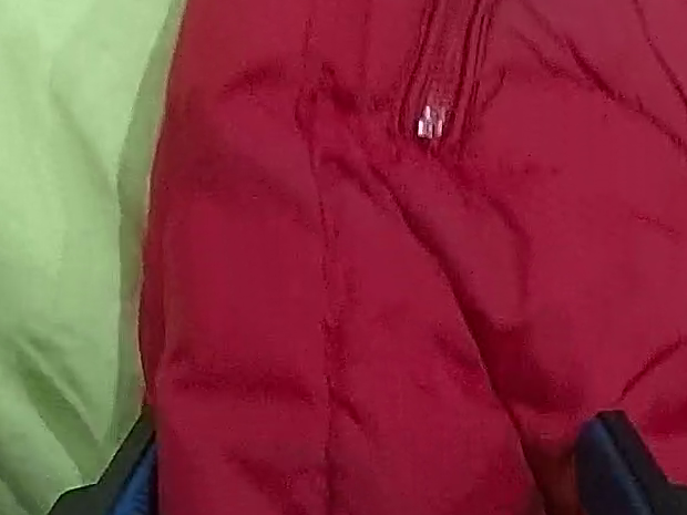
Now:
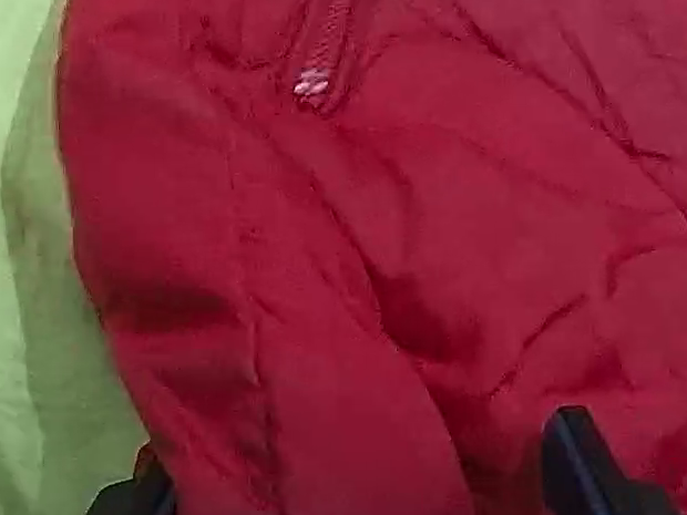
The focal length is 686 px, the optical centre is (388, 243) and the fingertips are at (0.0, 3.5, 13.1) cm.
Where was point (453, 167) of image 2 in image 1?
[562, 208]
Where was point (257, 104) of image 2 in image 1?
[379, 144]
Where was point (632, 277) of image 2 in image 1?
out of view
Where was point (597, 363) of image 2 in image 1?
out of view
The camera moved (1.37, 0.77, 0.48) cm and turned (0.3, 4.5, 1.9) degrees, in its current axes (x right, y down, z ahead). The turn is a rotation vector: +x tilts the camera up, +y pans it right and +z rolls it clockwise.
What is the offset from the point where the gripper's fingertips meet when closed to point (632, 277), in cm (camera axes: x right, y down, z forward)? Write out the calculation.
Same point in image 1: out of view, so can't triangulate
Depth ≈ 15.6 cm
Right of the camera ≈ 5.8 cm
Down from the camera ≈ 0.8 cm
Offset = (right, down, depth) - fingertips = (5.8, 0.8, 15.6) - (0.0, 3.5, 13.1) = (5.8, -2.7, 2.5) cm
Between the fingers? no
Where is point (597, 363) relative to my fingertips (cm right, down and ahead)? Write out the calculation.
Same point in image 1: out of view, so can't triangulate
Depth ≈ 13.7 cm
Right of the camera ≈ 4.4 cm
Down from the camera ≈ 2.5 cm
Offset = (right, down, depth) - fingertips = (4.4, 2.5, 13.7) - (0.0, 3.5, 13.1) = (4.4, -1.0, 0.6) cm
Between the fingers? maybe
